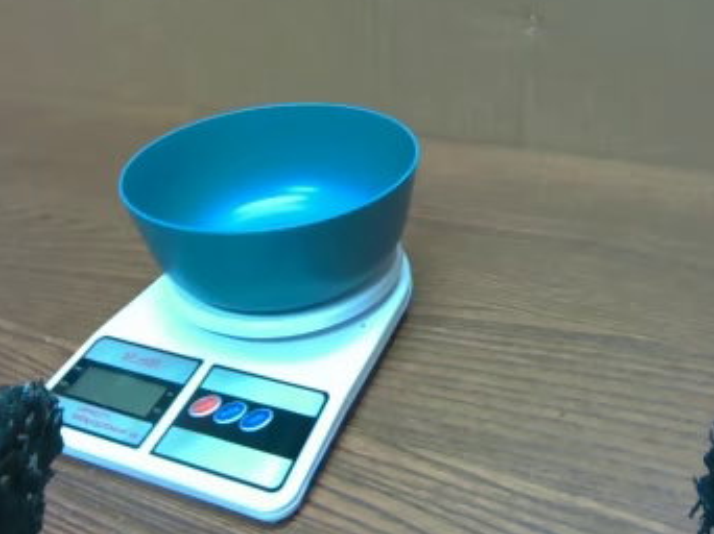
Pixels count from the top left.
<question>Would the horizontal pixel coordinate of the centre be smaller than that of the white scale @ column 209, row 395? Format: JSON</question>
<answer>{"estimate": "no"}</answer>
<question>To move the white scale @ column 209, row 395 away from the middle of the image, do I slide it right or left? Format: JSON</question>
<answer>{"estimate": "left"}</answer>
